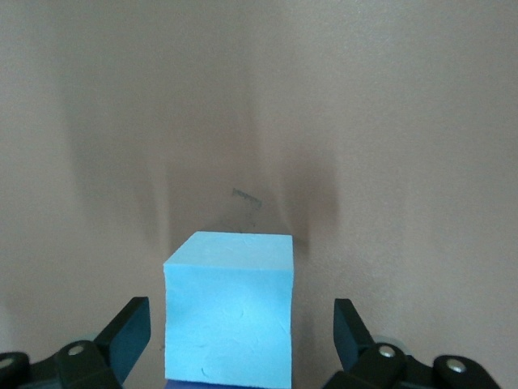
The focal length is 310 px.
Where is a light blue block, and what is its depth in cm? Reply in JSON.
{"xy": [229, 281], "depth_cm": 13.6}
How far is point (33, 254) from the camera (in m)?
0.211
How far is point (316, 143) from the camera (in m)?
0.187
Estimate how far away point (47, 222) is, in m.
0.207
